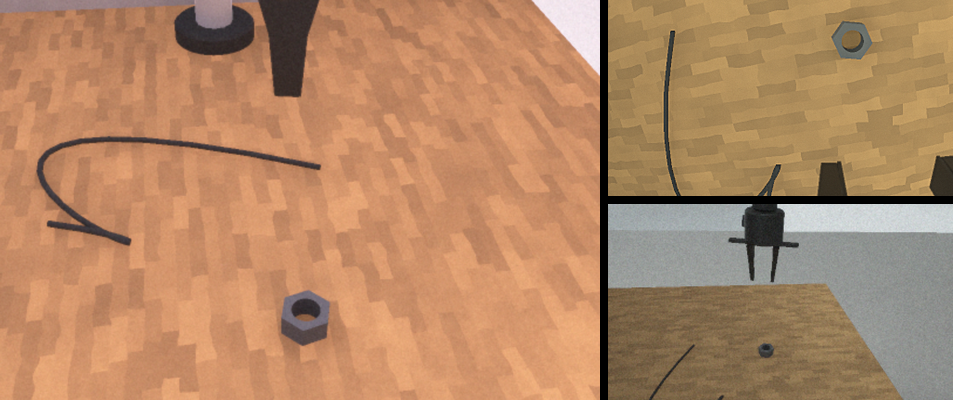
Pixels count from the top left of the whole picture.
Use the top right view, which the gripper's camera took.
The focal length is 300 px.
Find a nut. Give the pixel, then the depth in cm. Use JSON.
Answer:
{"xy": [859, 47], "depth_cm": 26.6}

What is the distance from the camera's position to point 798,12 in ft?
0.893

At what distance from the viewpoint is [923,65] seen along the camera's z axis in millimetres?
277

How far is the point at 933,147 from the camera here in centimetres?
30.7

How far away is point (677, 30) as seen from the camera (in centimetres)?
29.0

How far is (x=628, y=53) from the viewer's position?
1.002 ft
